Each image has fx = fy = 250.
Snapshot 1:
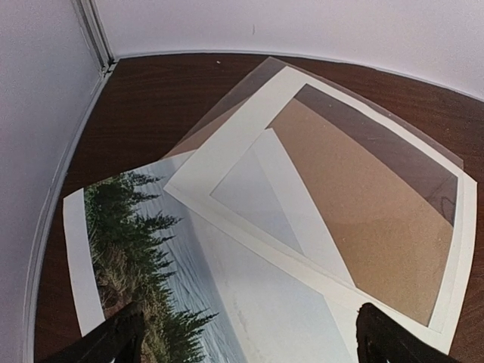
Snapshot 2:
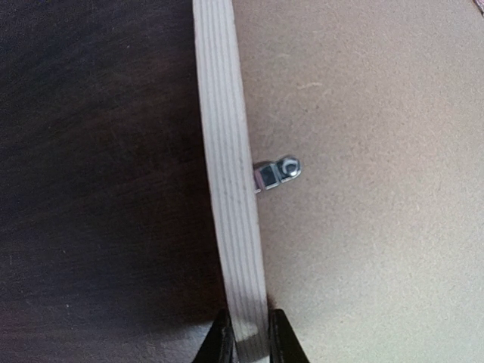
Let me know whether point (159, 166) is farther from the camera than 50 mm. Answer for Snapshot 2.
Yes.
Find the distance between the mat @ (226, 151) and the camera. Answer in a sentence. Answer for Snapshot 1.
The camera is 313 mm from the mat @ (226, 151).
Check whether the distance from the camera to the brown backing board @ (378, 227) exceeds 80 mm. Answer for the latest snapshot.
Yes.
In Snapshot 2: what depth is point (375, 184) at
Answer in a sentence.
Its depth is about 103 mm.
